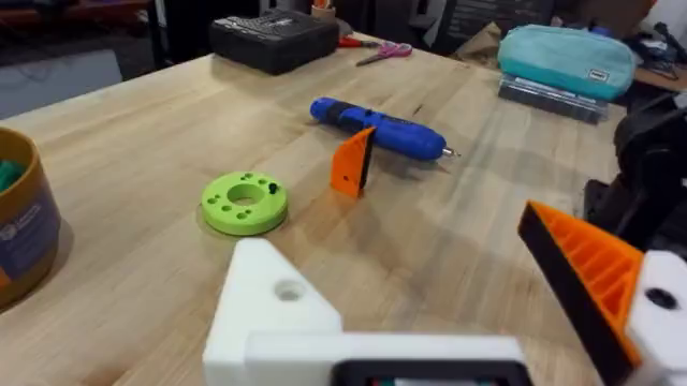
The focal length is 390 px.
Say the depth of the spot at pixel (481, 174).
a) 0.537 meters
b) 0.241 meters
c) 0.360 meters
a
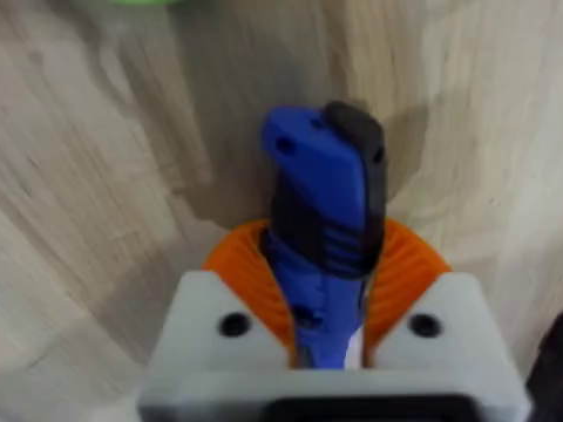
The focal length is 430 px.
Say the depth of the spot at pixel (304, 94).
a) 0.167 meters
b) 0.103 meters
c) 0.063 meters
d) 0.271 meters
a
